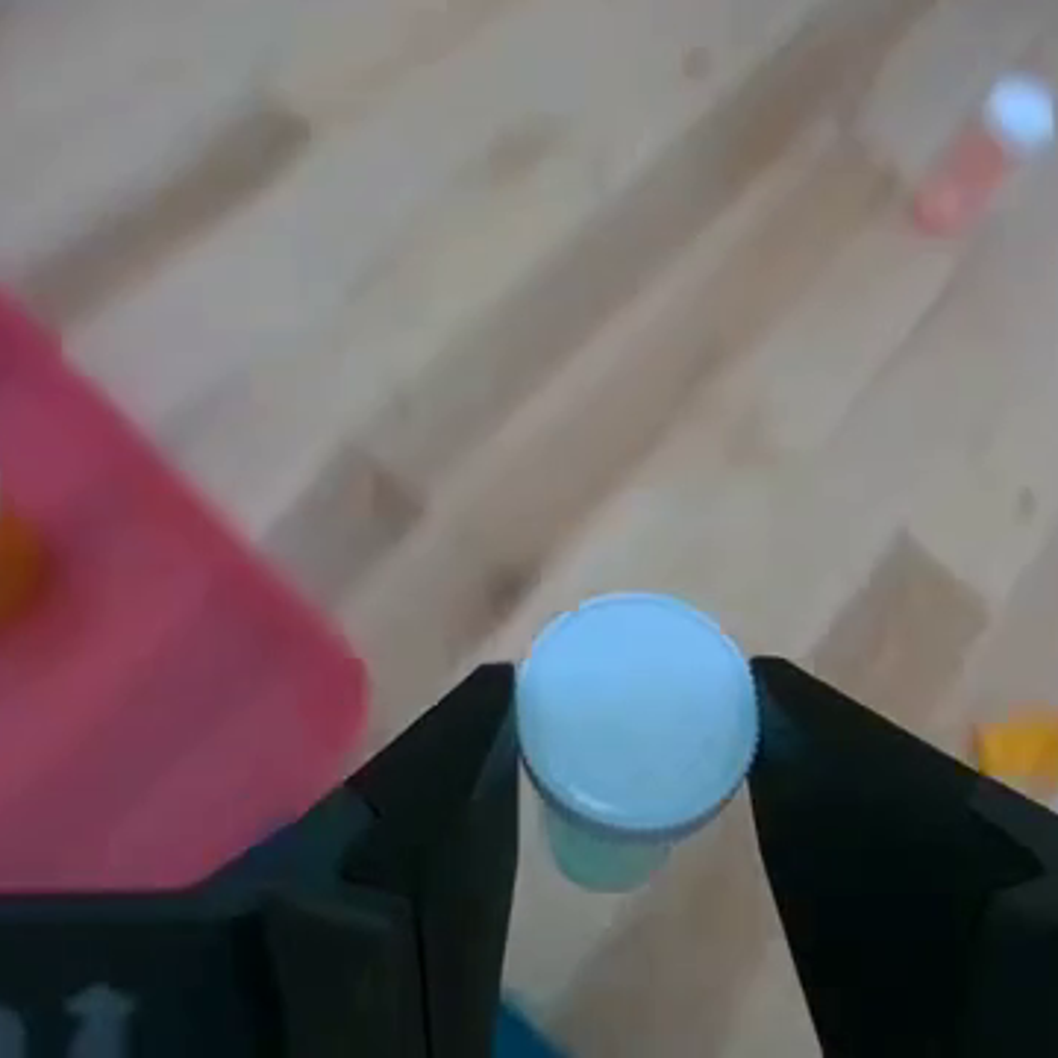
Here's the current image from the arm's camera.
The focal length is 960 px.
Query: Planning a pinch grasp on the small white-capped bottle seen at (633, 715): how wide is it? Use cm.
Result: 2.4cm
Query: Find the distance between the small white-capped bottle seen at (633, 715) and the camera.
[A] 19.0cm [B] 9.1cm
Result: [B]
